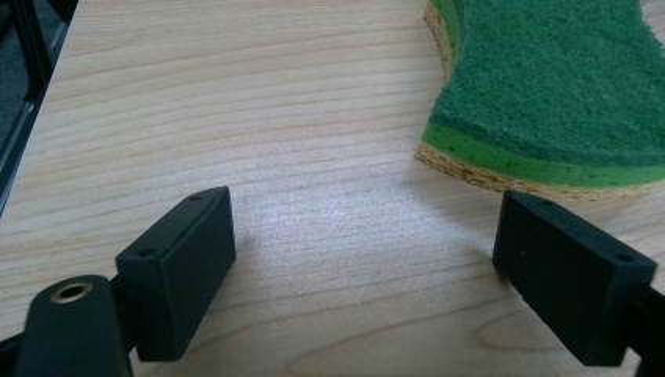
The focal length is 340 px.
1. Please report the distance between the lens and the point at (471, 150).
Maybe 10.4 cm.
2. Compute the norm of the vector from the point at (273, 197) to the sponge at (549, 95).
Approximately 8.9 cm.
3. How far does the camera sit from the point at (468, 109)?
Roughly 9.8 cm.
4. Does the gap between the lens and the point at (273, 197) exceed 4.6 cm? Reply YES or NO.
YES.
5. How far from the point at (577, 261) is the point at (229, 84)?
~12.7 cm
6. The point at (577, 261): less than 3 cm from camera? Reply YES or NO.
NO.
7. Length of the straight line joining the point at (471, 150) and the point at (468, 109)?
Estimated: 1.3 cm.
